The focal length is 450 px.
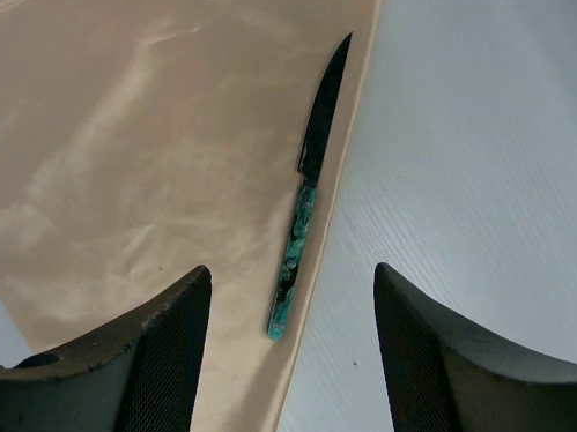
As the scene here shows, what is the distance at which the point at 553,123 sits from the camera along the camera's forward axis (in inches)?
13.81

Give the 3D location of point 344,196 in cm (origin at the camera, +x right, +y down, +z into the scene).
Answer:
(4.2, -1.4, 34.1)

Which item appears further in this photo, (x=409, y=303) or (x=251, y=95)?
(x=251, y=95)

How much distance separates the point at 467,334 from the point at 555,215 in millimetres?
322

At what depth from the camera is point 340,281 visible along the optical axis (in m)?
0.345

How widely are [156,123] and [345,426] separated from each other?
0.887ft

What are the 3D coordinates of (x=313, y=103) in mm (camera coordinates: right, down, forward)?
(19, -83, 331)

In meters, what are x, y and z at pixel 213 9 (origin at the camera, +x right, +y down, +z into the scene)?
(-0.054, -0.148, 0.323)

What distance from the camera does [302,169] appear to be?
33.4cm

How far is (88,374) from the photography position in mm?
62

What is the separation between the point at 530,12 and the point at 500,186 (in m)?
0.137

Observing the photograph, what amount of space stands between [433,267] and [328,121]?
137 millimetres

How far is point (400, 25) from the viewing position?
13.27 inches

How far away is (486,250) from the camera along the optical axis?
0.353 metres

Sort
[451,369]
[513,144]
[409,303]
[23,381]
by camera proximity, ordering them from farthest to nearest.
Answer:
[513,144]
[409,303]
[451,369]
[23,381]

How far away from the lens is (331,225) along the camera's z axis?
1.119ft

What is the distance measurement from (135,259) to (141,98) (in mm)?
116

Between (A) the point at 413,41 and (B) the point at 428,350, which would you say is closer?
(B) the point at 428,350

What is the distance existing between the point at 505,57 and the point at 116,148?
0.989 feet

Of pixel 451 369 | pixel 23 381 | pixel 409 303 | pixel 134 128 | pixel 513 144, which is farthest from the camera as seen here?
pixel 513 144

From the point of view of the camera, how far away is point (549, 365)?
0.223 feet

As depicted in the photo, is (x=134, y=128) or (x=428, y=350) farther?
(x=134, y=128)

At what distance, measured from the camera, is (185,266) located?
33.4 cm
